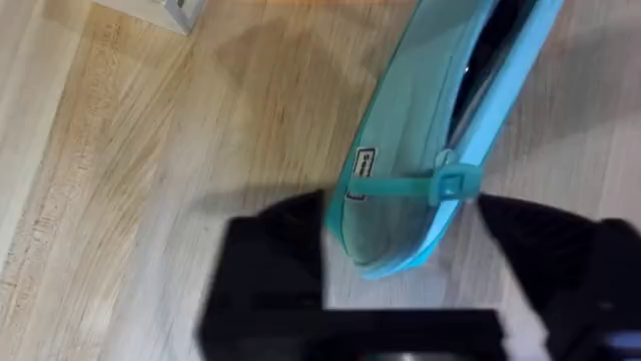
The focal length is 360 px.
Question: What's the distance to the surface at (x=417, y=282) from the camera position (mm)? Just the number.
Answer: 262

Question: Any idea how far the surface at (x=520, y=346) is from the surface at (x=417, y=282) (mm)? Just the number.
Answer: 82

Question: How far away does the surface at (x=115, y=213) sit from the point where this was shot (mm)? Just the number.
Answer: 277

Question: Hey, which is nearer the camera, the surface at (x=84, y=306) or the surface at (x=425, y=120)?
Answer: surface at (x=425, y=120)

Question: What depth would a depth sensor at the camera report for the surface at (x=520, y=346) (mm)? Just the number.
Answer: 255

Question: How far into the scene is the surface at (x=189, y=329), counting from the camera (mm)? Just the number.
Answer: 266

Question: need distance the surface at (x=189, y=329) to the surface at (x=67, y=187)
In mm, please. Just the number.
Answer: 144

